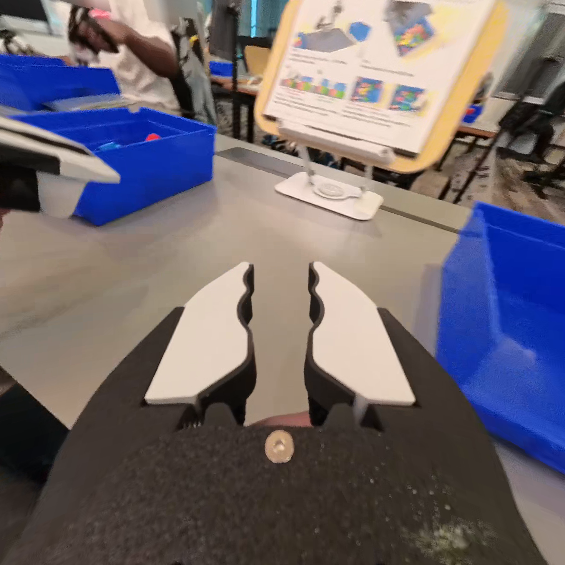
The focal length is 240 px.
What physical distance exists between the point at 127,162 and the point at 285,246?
26.3cm

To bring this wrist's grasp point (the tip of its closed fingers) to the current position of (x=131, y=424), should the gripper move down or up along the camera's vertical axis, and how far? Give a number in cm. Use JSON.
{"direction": "down", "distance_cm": 4.3}

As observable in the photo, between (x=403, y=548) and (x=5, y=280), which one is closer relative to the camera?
(x=403, y=548)

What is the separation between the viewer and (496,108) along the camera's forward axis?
13.385ft

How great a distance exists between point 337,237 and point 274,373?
0.914 feet

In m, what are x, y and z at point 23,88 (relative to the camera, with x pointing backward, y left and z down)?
(-0.598, 0.652, -0.489)

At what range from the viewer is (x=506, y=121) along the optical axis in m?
1.214

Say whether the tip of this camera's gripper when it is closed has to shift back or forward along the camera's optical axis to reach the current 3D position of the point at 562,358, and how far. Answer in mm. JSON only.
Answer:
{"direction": "forward", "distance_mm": 133}

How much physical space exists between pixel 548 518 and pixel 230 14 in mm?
1546

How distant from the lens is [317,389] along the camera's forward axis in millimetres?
73

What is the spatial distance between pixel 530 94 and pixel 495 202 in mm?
2057

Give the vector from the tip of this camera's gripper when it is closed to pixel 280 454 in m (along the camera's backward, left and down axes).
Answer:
(0.091, 0.000, 0.048)

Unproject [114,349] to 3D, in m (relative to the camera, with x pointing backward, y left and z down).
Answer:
(-0.225, 0.160, 0.063)

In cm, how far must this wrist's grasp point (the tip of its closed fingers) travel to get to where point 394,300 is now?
23.4

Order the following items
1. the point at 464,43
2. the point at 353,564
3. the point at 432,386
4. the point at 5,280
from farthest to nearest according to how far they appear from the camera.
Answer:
the point at 464,43
the point at 5,280
the point at 432,386
the point at 353,564

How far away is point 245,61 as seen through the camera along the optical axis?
7.840ft

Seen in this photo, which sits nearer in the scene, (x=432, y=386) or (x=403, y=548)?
(x=403, y=548)

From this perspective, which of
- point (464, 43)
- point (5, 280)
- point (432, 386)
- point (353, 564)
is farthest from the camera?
point (464, 43)

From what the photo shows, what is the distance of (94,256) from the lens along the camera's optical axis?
12.29 inches

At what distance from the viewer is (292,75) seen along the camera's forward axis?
1.385ft

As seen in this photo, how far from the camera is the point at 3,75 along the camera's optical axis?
1.930ft

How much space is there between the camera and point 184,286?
294 millimetres

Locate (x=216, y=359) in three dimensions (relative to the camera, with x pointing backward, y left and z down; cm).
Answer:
(-7.2, 2.0, 2.3)

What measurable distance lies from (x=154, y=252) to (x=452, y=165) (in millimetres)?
4764

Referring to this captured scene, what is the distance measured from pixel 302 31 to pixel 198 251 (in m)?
0.422

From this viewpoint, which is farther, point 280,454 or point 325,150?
point 325,150

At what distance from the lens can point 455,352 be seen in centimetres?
21.4
